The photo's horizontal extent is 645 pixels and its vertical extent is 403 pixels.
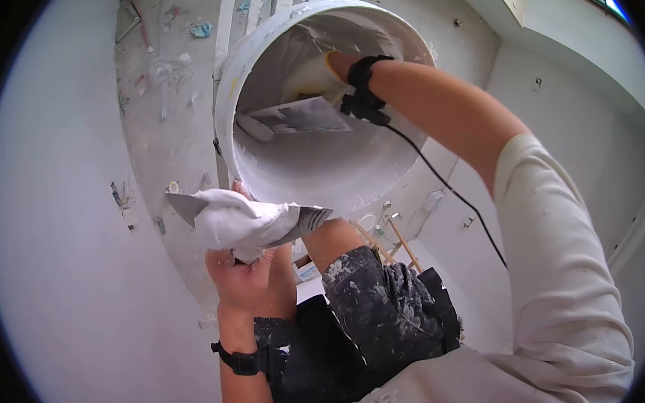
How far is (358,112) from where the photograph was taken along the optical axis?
298 mm

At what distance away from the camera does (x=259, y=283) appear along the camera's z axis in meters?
0.238

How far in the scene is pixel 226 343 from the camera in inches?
9.66

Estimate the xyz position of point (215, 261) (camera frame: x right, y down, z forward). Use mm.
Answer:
(-113, 62, 215)

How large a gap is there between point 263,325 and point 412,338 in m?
0.265

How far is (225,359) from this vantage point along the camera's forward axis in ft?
0.779

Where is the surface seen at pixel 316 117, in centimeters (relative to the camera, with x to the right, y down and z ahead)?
(-1.0, -12.9, 33.4)

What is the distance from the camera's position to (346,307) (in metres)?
0.263

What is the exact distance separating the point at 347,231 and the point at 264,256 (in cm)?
16.6

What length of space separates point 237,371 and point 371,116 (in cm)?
39.6

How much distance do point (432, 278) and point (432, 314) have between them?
53 millimetres

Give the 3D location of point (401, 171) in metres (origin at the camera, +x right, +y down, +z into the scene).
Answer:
(0.130, -0.051, 0.361)

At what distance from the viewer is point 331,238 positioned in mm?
369

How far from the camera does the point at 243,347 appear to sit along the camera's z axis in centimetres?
24.3

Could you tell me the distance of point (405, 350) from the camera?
237mm

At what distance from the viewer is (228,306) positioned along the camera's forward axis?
248 mm
